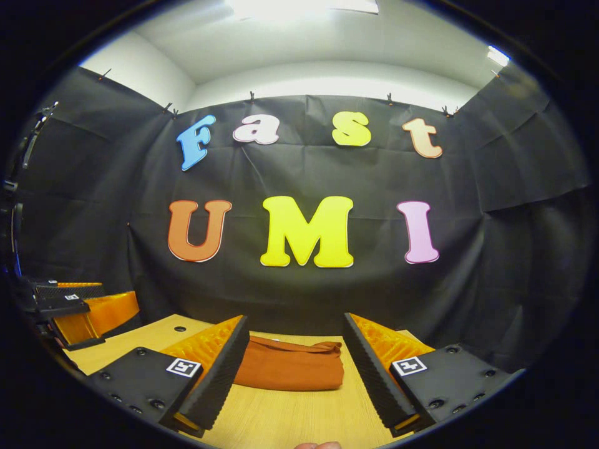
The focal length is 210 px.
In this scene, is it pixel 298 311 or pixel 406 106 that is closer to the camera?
pixel 298 311

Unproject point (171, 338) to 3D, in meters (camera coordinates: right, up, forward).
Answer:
(-0.480, -0.484, 0.518)

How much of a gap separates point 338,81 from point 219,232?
1.353m

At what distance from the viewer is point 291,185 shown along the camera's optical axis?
0.826 m

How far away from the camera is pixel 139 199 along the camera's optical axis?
0.854 metres

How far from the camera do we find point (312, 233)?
768 mm

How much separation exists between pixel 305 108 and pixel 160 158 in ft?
2.943

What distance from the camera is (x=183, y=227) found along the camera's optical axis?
0.814 metres

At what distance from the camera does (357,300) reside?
2.345ft

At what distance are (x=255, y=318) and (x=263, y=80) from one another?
1.753 meters

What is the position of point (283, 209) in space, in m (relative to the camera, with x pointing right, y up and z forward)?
(-0.063, 0.067, 0.798)

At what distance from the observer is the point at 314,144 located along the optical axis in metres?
0.878

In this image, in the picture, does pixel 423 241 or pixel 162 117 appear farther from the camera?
pixel 162 117

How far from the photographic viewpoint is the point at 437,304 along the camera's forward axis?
2.230ft

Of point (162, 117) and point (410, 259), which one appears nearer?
point (410, 259)

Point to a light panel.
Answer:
[301,6]

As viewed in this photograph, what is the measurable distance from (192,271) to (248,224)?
1.151 feet

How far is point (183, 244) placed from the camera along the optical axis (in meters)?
0.795
